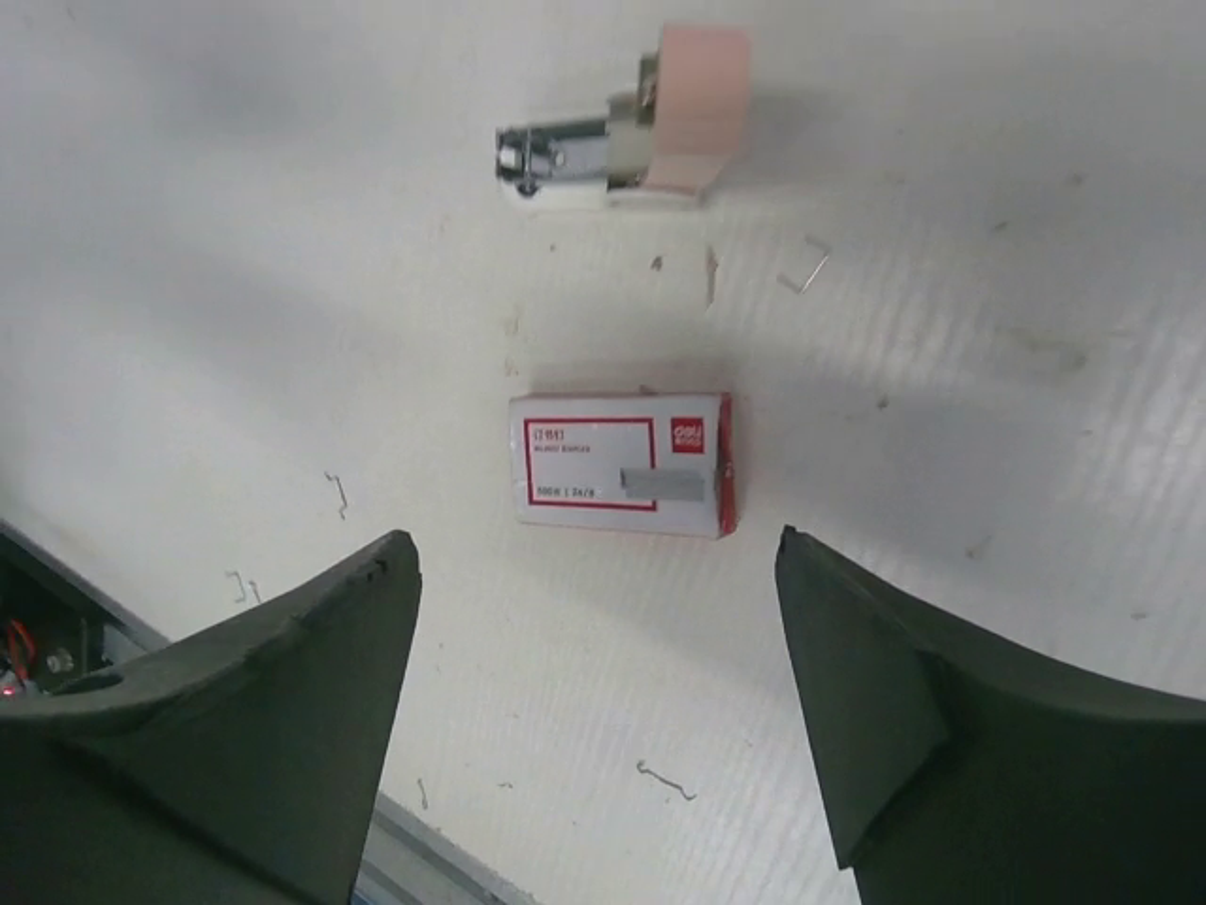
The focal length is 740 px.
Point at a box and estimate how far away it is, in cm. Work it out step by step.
Location: (617, 462)
Edges: (623, 396), (623, 528)
Size in the image = 528 - 396 = 132 px
Physical size ≈ 3.8 cm
Distance = focal length * physical size / size in the image = 740 * 3.8 / 132 = 21.3 cm
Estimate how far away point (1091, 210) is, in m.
0.158
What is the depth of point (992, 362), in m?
0.172
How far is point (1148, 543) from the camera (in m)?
0.163
